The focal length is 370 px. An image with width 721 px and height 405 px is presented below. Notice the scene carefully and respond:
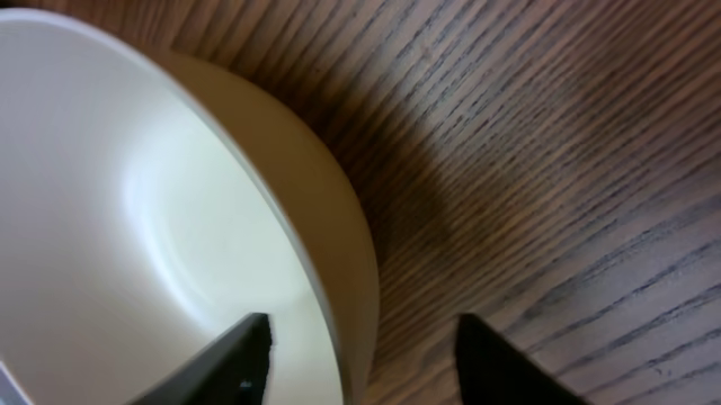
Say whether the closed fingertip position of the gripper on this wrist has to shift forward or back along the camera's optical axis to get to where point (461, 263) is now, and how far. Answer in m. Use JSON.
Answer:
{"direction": "forward", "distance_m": 0.031}

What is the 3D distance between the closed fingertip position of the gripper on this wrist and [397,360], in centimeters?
6.5

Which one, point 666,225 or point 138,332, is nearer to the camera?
point 666,225

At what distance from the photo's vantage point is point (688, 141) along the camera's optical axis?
9.1cm

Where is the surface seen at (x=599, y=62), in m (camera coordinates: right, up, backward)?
(0.063, 0.036, -0.093)

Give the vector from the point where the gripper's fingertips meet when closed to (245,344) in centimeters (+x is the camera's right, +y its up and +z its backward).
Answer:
(-2.3, 0.5, 1.9)

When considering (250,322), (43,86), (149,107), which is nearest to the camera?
(250,322)

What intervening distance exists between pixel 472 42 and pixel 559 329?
0.095m

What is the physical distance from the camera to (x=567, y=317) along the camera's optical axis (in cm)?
11.7

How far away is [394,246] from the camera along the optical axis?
134 mm

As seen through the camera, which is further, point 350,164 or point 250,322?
point 350,164

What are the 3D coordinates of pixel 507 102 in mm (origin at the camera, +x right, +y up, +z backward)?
(43, 28, -105)

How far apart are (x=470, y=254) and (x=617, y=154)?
0.051 metres

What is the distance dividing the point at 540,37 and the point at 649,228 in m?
0.061

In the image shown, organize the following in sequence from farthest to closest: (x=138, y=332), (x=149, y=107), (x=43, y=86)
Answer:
(x=138, y=332) > (x=149, y=107) > (x=43, y=86)

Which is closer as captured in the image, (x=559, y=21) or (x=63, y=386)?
(x=559, y=21)

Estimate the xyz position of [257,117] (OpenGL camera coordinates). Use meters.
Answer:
(-0.022, 0.019, -0.081)

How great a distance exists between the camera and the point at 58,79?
11.0cm

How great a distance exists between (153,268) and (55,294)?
0.039 m

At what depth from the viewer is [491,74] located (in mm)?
104

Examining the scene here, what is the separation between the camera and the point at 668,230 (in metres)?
0.099

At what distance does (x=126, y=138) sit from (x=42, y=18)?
77mm

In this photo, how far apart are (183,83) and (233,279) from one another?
0.118m

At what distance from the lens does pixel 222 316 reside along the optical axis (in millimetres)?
179

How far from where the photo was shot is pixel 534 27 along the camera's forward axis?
0.317 feet

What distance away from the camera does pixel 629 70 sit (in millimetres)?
92

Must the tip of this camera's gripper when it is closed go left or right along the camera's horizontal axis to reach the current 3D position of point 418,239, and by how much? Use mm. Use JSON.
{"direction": "right", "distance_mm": 22}
